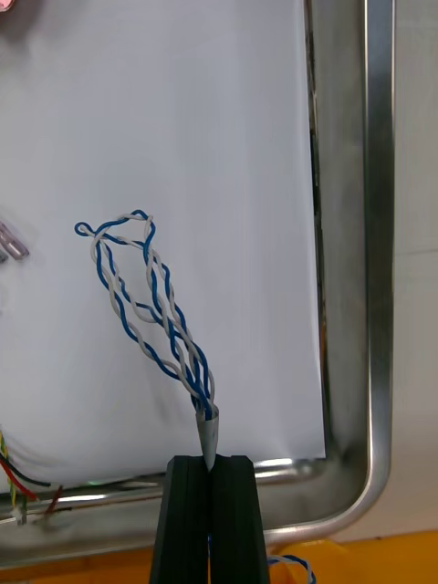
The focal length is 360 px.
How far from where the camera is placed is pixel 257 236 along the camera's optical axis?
0.161m

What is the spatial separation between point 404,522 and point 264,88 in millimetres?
251

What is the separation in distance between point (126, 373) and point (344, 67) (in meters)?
0.157

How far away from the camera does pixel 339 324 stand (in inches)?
6.29

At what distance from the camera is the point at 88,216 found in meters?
0.155

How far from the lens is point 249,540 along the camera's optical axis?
0.249 feet

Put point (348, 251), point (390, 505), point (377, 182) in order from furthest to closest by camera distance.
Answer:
1. point (390, 505)
2. point (348, 251)
3. point (377, 182)

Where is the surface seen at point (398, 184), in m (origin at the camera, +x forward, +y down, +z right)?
(0.160, -0.048, 0.084)

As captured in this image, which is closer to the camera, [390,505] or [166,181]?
[166,181]

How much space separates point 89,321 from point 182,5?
0.135 metres

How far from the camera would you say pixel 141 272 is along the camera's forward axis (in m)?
0.162

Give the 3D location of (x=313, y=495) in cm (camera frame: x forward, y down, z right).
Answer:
(18.0, 10.2, 5.1)

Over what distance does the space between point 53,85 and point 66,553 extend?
0.209m

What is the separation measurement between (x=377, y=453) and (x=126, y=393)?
12.0 cm

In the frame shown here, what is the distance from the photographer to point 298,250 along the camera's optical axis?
0.538ft

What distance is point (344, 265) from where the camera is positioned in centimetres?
15.1

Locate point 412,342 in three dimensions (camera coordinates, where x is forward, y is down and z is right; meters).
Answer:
(0.183, 0.026, 0.103)

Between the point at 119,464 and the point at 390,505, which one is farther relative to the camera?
the point at 390,505

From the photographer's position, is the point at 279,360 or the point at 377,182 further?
the point at 279,360

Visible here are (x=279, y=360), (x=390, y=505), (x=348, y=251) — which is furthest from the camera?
(x=390, y=505)

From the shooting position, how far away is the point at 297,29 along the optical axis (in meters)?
0.139

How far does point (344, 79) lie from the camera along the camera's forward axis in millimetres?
128

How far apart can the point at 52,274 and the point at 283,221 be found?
0.347 ft
